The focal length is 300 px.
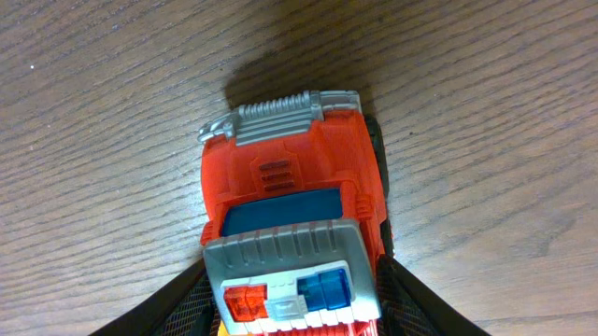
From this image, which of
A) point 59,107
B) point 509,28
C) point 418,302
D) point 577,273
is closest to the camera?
point 418,302

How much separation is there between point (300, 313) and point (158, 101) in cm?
9.8

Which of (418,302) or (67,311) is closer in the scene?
(418,302)

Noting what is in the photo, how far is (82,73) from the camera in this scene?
11.9 centimetres

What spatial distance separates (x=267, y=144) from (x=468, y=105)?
83 millimetres

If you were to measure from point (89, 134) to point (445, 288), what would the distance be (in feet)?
0.619

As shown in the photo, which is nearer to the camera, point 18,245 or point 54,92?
point 54,92

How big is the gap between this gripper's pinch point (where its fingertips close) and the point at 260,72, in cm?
7.6

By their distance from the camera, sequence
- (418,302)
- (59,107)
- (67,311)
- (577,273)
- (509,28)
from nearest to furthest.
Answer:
1. (418,302)
2. (509,28)
3. (59,107)
4. (577,273)
5. (67,311)

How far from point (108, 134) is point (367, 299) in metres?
0.123

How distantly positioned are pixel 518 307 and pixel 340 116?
6.20 inches

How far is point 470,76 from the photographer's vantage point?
11.3 cm

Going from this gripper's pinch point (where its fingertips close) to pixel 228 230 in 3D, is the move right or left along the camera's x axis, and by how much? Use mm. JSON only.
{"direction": "left", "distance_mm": 18}

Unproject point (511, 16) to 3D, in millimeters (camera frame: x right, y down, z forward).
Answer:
(75, -52, 104)

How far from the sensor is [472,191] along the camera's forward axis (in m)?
0.134

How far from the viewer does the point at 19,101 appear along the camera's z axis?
12.6 centimetres

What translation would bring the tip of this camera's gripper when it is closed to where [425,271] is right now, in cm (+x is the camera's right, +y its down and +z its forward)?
(6.7, 1.9, 6.0)

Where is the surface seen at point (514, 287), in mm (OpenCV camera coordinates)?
(114, 63, 157)

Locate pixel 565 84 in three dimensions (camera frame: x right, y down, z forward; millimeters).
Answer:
(101, -31, 113)

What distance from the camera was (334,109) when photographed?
0.094 m

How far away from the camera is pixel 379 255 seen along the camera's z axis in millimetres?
90

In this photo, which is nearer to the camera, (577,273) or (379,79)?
(379,79)

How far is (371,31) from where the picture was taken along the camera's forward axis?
108 mm

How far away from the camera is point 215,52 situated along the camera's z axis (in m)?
0.114

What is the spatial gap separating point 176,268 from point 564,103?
19.2 centimetres

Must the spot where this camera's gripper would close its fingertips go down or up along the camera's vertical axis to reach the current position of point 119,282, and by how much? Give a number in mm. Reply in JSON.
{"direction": "down", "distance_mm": 30}

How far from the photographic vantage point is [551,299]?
0.521 feet
